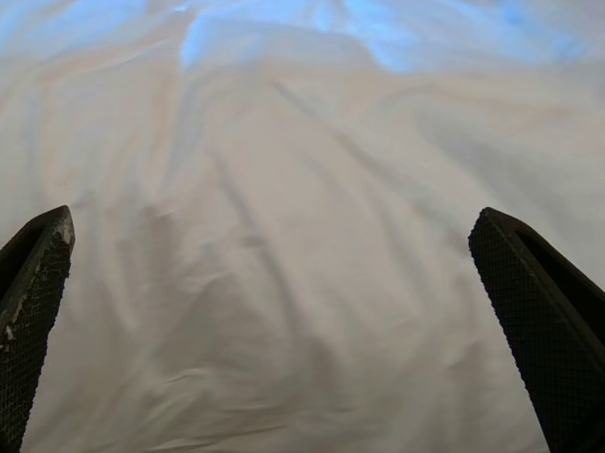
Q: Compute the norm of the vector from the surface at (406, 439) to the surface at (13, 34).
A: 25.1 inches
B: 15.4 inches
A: A: 25.1 inches
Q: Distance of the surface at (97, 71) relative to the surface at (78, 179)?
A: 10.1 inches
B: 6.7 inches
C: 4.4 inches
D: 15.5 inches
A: B: 6.7 inches
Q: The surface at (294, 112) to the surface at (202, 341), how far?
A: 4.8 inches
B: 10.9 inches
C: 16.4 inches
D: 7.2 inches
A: B: 10.9 inches
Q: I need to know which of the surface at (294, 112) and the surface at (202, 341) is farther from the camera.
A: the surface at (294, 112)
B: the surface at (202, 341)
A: A: the surface at (294, 112)
